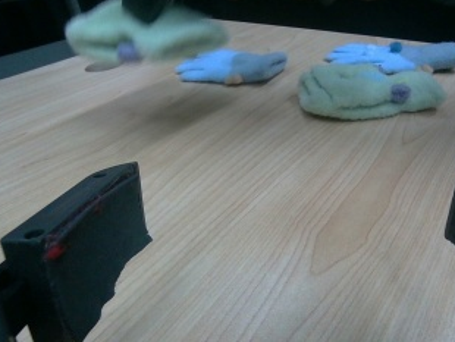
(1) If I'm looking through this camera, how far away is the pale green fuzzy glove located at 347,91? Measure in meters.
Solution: 0.249 meters
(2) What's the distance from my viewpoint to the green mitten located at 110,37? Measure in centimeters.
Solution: 22.3 centimeters
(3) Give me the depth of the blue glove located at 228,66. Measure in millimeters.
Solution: 351 millimeters
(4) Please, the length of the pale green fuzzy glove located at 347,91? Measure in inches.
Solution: 4.6 inches
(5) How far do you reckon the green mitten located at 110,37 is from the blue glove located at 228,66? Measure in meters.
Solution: 0.146 meters
